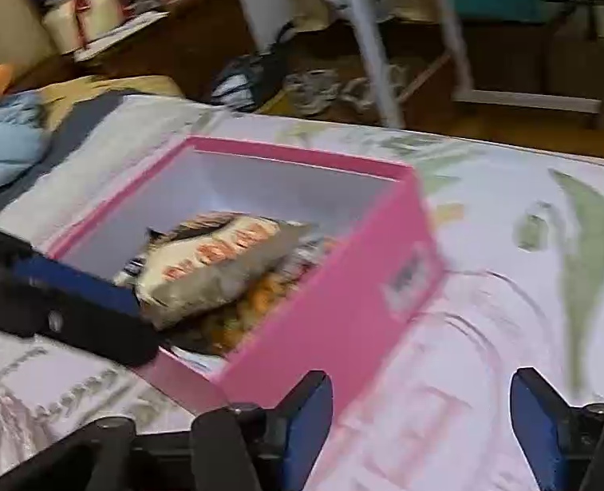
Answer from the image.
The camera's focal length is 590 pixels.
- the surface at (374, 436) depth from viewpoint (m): 0.38
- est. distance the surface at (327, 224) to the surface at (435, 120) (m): 1.03
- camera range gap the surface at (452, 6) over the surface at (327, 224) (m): 0.79
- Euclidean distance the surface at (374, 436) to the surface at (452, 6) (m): 1.21
